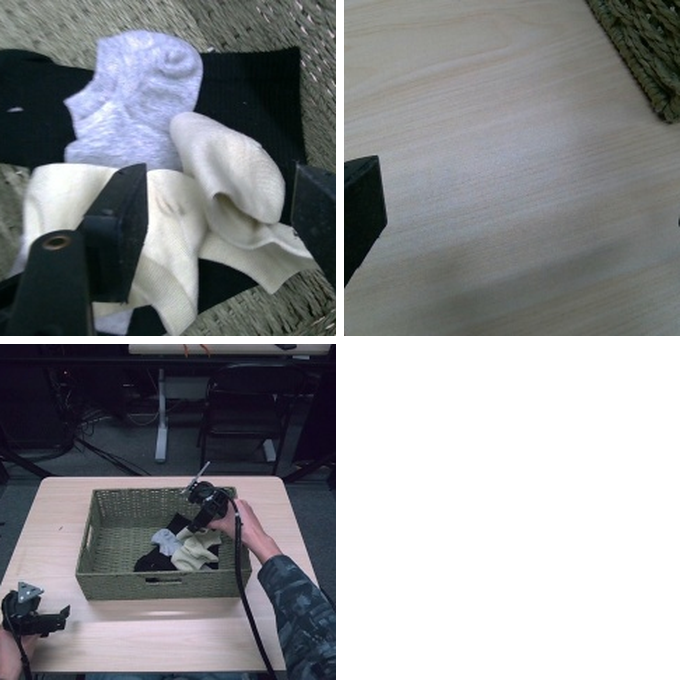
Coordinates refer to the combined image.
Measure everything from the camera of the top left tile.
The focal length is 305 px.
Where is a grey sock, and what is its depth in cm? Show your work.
Pixel: (136, 105)
Edges: (78, 93), (195, 104)
Size in the image = sqrt((195 - 78)^2 + (104 - 93)^2) = 118 px
True size: about 7.1 cm
Depth = focal length * true size / size in the image = 305 * 7.1 / 118 = 18.4 cm
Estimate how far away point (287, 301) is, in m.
0.198
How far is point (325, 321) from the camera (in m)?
0.188
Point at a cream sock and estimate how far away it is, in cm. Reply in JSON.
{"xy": [234, 174], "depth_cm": 15.4}
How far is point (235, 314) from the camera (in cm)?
19.5
